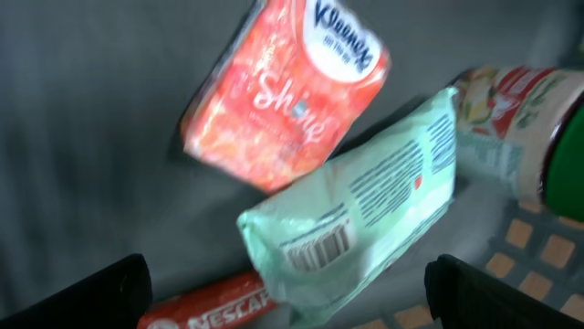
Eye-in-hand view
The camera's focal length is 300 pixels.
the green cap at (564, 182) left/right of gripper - Right.
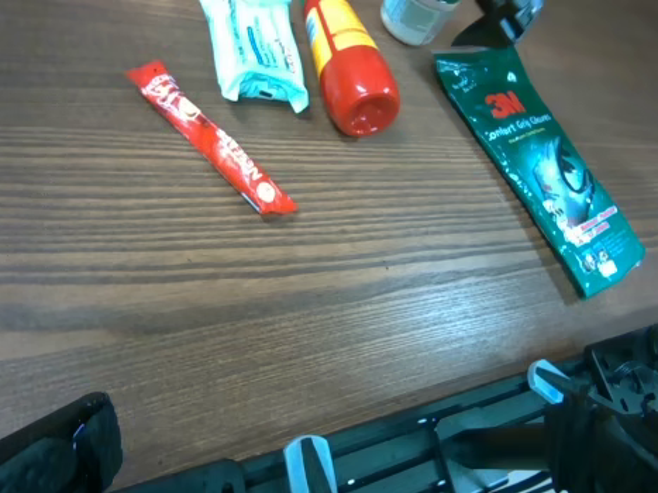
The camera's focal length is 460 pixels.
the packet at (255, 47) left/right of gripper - Left.
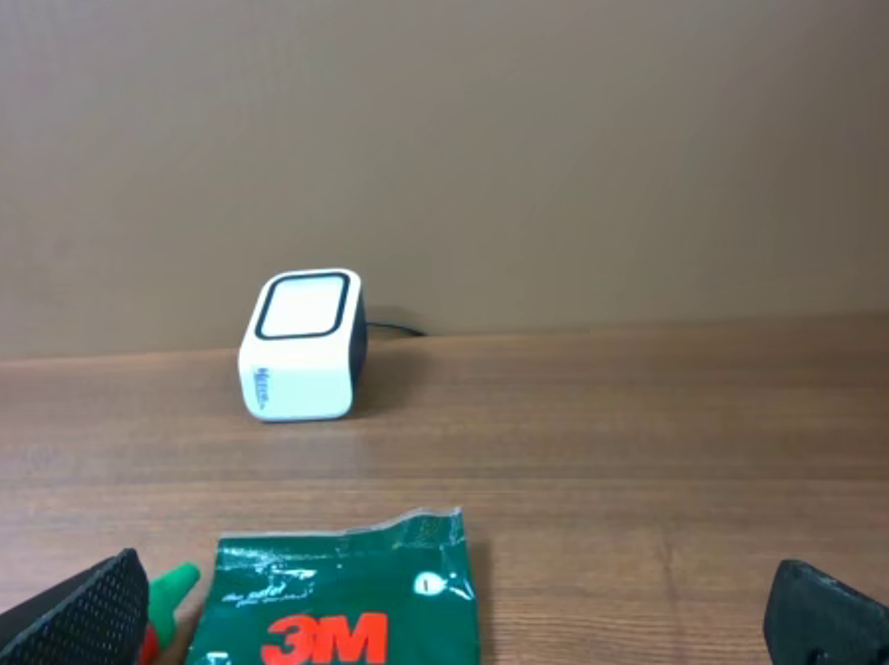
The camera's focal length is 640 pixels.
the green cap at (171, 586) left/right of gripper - Left.
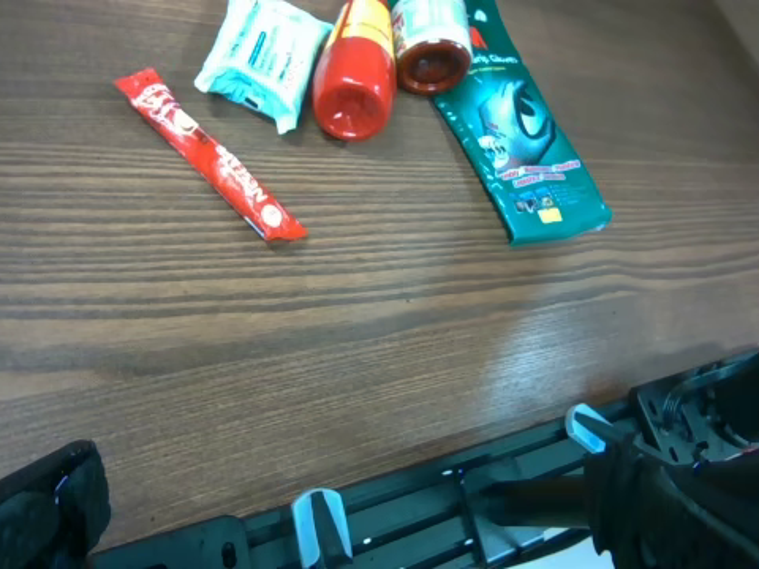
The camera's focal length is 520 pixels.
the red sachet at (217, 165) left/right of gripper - Left.
